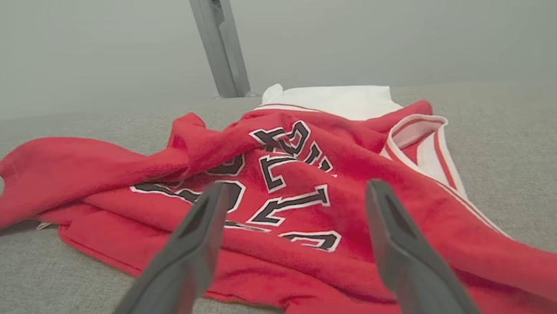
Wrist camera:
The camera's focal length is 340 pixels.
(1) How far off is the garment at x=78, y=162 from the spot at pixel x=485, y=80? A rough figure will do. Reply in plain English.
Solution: My estimate is 625 millimetres.
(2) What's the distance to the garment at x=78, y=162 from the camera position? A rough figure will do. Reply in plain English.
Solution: 244 millimetres or so.
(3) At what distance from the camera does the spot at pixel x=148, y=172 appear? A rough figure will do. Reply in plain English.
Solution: Estimated at 228 millimetres.
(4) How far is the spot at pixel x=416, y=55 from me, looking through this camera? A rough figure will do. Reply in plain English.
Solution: Its depth is about 593 millimetres.
